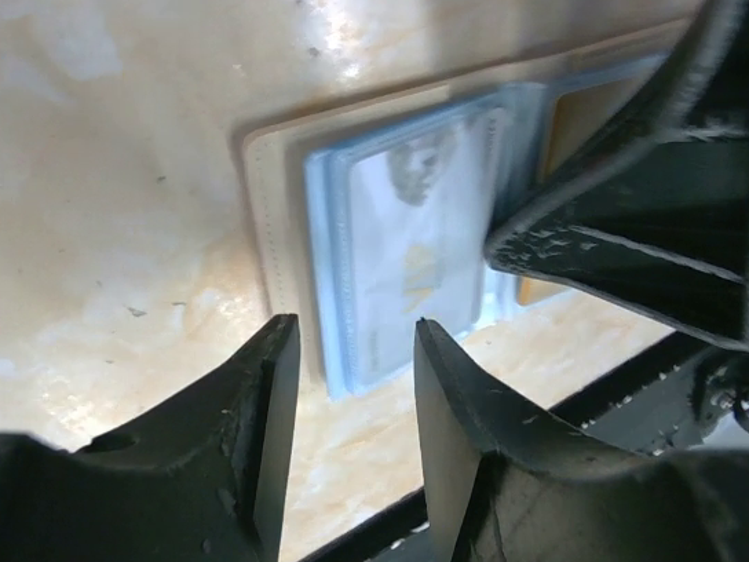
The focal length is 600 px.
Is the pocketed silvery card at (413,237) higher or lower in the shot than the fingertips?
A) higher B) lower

A

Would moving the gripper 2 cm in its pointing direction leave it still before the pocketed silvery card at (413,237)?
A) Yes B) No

A

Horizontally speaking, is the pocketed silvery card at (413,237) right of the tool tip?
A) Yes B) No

A

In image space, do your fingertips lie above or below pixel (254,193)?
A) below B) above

A

